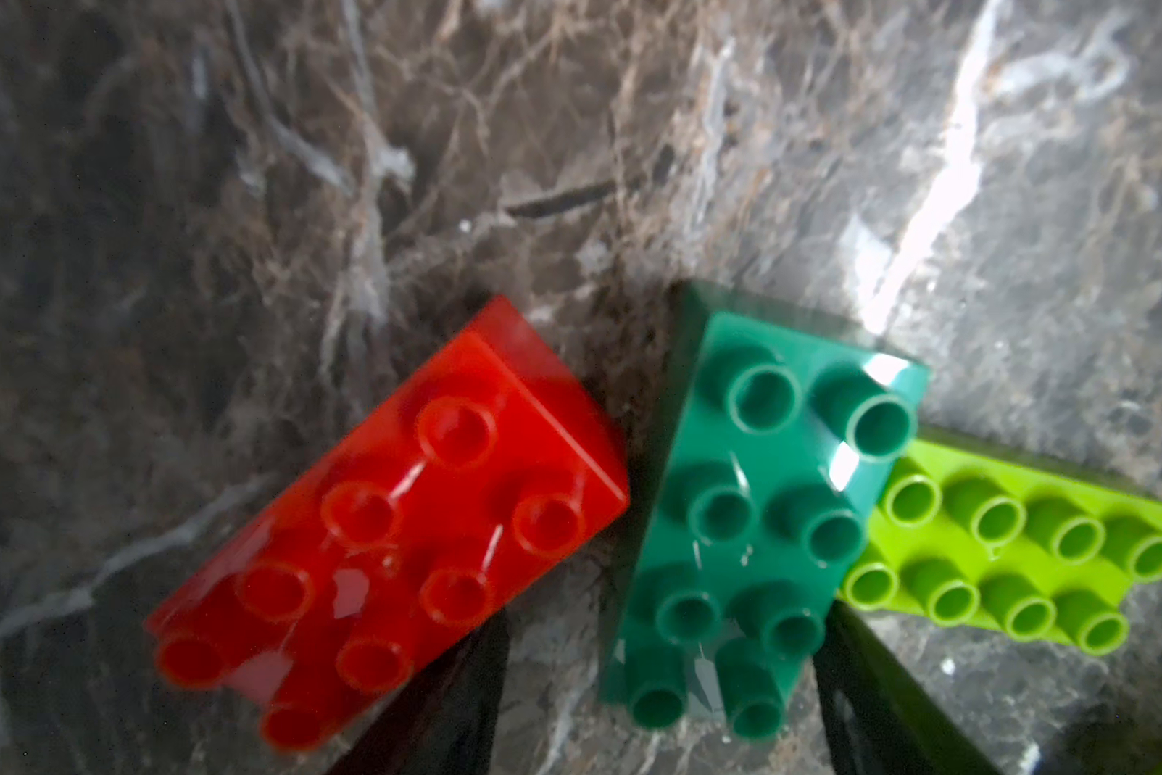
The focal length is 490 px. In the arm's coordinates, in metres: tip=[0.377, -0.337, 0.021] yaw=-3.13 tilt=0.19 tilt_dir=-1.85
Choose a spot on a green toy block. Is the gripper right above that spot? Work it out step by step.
Green toy block: at (1008, 544)
Going straight down, the gripper lands at: (651, 622)
Offset right in the image ≈ 0.063 m
Offset up in the image ≈ 0.019 m
Image right, in the arm's axes = (cos(yaw), sin(yaw)) = (cos(-3.13), sin(-3.13)) = (-1.000, -0.012)
Image up, in the arm's axes = (-sin(yaw), cos(yaw)) = (0.012, -1.000)
Move = offset right · image right + offset up · image up = 0.063 · (-1.000, -0.012) + 0.019 · (0.012, -1.000) = (-0.063, -0.020) m
New position = tip + move = (0.377, -0.337) + (-0.063, -0.020) = (0.314, -0.357) m
Length of the move = √((-0.063)² + (-0.020)²) = 0.066 m
Lined up (within 0.02 m)? 0.066 ≥ 0.02, so no
